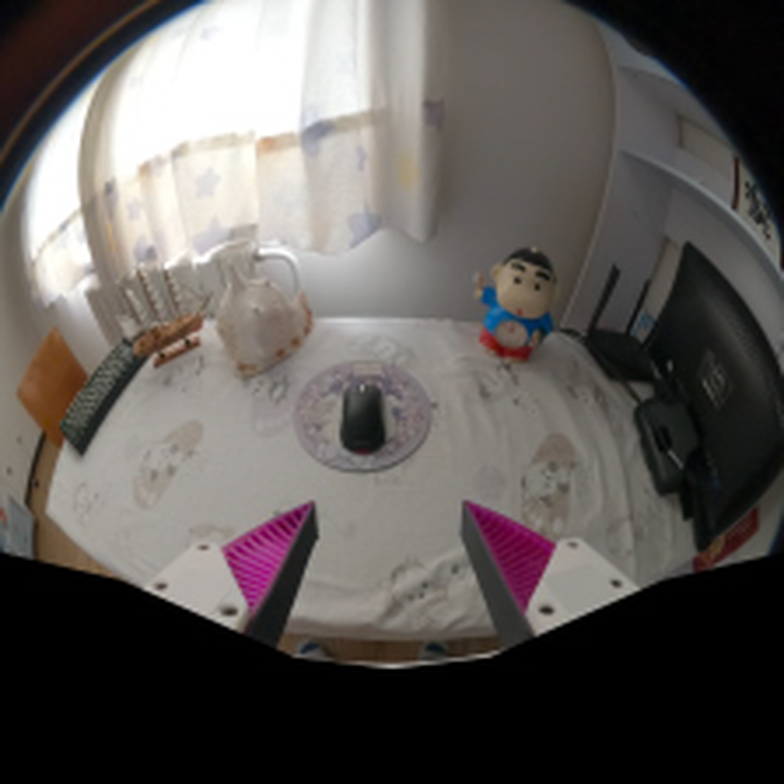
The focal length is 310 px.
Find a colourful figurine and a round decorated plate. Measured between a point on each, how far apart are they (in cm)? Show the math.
Colourful figurine: pixel (519, 320), depth ≈ 52.0 cm
Round decorated plate: pixel (320, 407), depth ≈ 50.2 cm
Difference in the image plane ≈ 38.8 cm
Depth difference = 52.0 − 50.2 = 1.8 cm
Straight-line distance = √(difference in the image plane² + depth difference²) = √(38.8² + 1.8²) = 38.8 cm
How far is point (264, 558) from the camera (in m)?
0.094
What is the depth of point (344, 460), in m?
0.442
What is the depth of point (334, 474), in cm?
42.8
